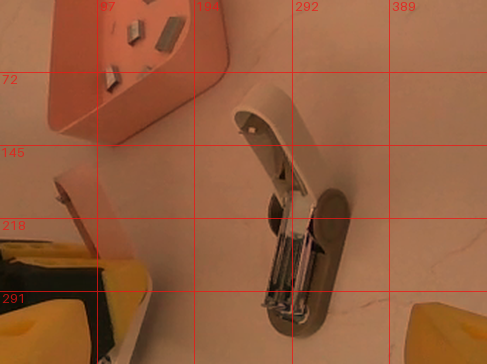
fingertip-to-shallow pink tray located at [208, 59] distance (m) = 0.24
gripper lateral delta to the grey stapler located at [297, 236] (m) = right: 0.02
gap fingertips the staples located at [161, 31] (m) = 0.32
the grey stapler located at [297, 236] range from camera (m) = 0.24
